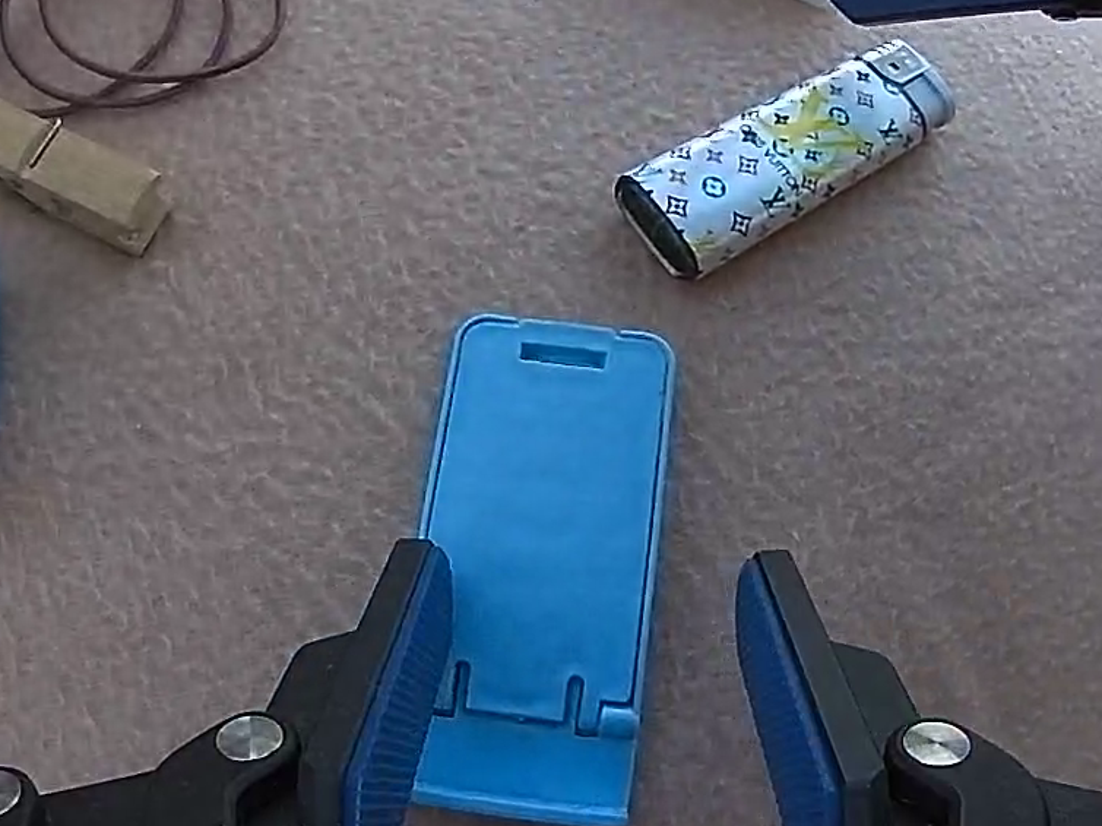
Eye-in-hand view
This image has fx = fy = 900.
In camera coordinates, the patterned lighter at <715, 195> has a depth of 157 mm.
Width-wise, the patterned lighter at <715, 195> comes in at 22 mm.
